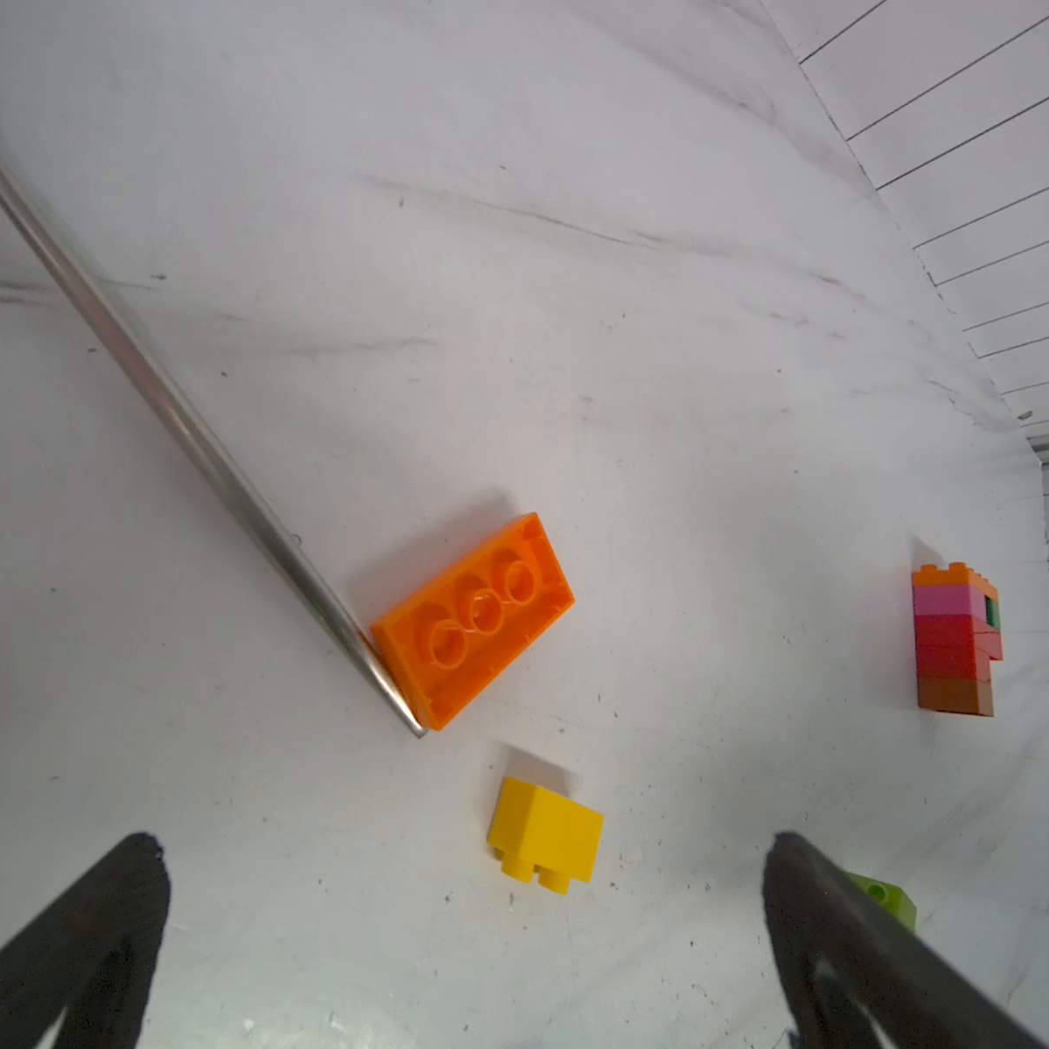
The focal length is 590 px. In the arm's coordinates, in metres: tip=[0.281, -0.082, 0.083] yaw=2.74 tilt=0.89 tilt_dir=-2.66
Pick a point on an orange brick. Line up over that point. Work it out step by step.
Orange brick: pixel (472, 619)
Going straight down, the gripper lands at: (297, 783)
Offset right in the image ≈ 0.046 m
Offset up in the image ≈ 0.038 m
Image right, in the arm's axes = (cos(yaw), sin(yaw)) = (cos(2.74), sin(2.74)) = (-0.920, 0.391)
Image up, in the arm's axes = (-sin(yaw), cos(yaw)) = (-0.391, -0.920)
Move = offset right * image right + offset up * image up = 0.046 * (-0.920, 0.391) + 0.038 * (-0.391, -0.920) = (-0.057, -0.017) m
New position = tip + move = (0.281, -0.082) + (-0.057, -0.017) = (0.224, -0.099) m
Length of the move = sqrt((-0.057)^2 + (-0.017)^2) = 0.059 m
Lined up to begin with (within 0.02 m)? 0.059 >= 0.02, so no
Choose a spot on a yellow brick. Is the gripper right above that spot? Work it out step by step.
Yellow brick: pixel (545, 830)
Going straight down, the gripper lands at: (297, 783)
Offset right in the image ≈ 0.070 m
Offset up in the image ≈ -0.019 m
Image right, in the arm's axes = (cos(yaw), sin(yaw)) = (cos(2.74), sin(2.74)) = (-0.920, 0.391)
Image up, in the arm's axes = (-sin(yaw), cos(yaw)) = (-0.391, -0.920)
Move = offset right * image right + offset up * image up = 0.070 * (-0.920, 0.391) + (-0.019) * (-0.391, -0.920) = (-0.057, 0.045) m
New position = tip + move = (0.281, -0.082) + (-0.057, 0.045) = (0.224, -0.037) m
Length of the move = sqrt((-0.057)^2 + 0.045^2) = 0.073 m
Lined up (within 0.02 m)? 0.073 >= 0.02, so no
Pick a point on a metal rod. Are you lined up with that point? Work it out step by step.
Metal rod: pixel (136, 364)
Going straight down, the gripper lands at: (297, 783)
Offset right in the image ≈ -0.044 m
Offset up in the image ≈ 0.090 m
Image right, in the arm's axes = (cos(yaw), sin(yaw)) = (cos(2.74), sin(2.74)) = (-0.920, 0.391)
Image up, in the arm's axes = (-sin(yaw), cos(yaw)) = (-0.391, -0.920)
Move = offset right * image right + offset up * image up = -0.044 * (-0.920, 0.391) + 0.090 * (-0.391, -0.920) = (0.005, -0.100) m
New position = tip + move = (0.281, -0.082) + (0.005, -0.100) = (0.286, -0.182) m
Length of the move = sqrt(0.005^2 + (-0.100)^2) = 0.100 m
Lined up (within 0.02 m)? 0.100 >= 0.02, so no
